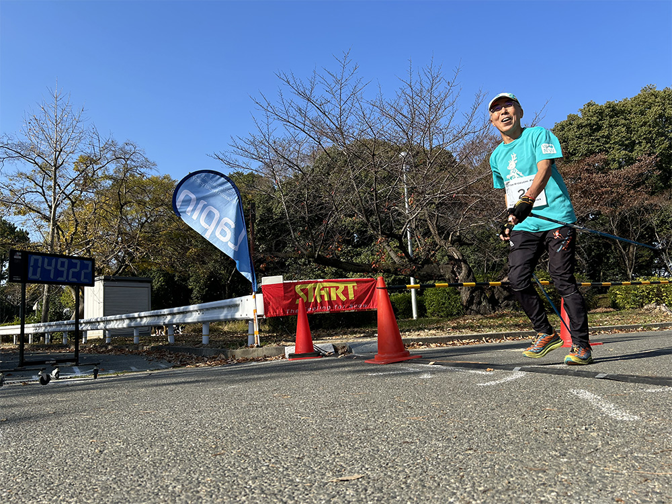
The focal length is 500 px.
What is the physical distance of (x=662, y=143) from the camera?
28031 mm

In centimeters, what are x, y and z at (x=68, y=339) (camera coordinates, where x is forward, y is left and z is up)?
(1641, 871, -285)

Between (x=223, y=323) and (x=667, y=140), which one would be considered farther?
(x=667, y=140)

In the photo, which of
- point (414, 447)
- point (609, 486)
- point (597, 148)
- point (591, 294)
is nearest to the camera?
point (609, 486)

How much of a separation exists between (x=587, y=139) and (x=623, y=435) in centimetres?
3041

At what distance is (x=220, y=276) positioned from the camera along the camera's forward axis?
27.7 m

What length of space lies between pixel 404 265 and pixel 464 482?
14.2 metres

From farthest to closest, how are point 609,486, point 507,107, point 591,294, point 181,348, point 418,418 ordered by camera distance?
1. point 591,294
2. point 181,348
3. point 507,107
4. point 418,418
5. point 609,486

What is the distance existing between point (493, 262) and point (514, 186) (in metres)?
18.9

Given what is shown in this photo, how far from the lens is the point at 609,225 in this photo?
2542 cm

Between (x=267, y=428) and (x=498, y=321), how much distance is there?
11503 mm

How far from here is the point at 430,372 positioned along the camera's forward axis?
14.9 feet

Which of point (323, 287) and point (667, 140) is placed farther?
point (667, 140)

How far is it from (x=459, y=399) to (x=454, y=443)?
3.28 ft

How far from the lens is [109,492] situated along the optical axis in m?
1.81

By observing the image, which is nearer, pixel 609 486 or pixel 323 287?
pixel 609 486

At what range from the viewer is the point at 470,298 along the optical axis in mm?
17891

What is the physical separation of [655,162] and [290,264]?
20.1 m

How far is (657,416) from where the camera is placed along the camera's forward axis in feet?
8.29

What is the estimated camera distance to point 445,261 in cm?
2242

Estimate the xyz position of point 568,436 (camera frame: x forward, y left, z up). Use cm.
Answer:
(224, -103, -82)

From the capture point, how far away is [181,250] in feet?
72.6

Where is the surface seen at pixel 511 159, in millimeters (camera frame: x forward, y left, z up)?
(4883, -1701, 894)
